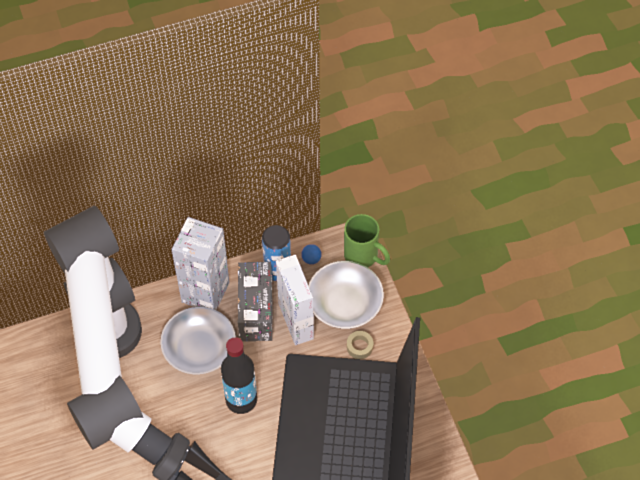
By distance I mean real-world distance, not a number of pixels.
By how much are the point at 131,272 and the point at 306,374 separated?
802mm

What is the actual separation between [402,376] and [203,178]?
769 mm

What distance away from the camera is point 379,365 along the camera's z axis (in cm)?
276.0

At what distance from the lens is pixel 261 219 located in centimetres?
341.7

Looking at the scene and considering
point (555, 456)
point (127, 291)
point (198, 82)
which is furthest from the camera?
point (555, 456)

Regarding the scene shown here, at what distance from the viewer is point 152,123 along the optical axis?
295.2 cm

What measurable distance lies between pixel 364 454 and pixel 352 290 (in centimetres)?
34.3

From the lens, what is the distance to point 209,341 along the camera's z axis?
2.795m

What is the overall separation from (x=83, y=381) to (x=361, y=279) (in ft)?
2.085

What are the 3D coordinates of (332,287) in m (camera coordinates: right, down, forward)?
(0.024, 0.092, 2.853)

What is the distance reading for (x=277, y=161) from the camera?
3231 millimetres

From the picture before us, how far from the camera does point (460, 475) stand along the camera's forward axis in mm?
2662

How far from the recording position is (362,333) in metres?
2.786

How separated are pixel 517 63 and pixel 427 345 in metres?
0.902

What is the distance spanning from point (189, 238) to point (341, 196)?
1182mm

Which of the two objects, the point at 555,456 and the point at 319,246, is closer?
the point at 319,246

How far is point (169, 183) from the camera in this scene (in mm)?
3156

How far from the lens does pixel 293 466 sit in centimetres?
265.9

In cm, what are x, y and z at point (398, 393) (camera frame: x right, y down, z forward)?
(14.3, 28.0, 267.3)

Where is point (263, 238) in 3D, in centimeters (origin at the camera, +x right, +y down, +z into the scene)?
(-10.6, -0.3, 276.0)

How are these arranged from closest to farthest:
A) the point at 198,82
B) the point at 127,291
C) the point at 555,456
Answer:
the point at 127,291 → the point at 198,82 → the point at 555,456

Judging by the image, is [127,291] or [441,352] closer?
[127,291]
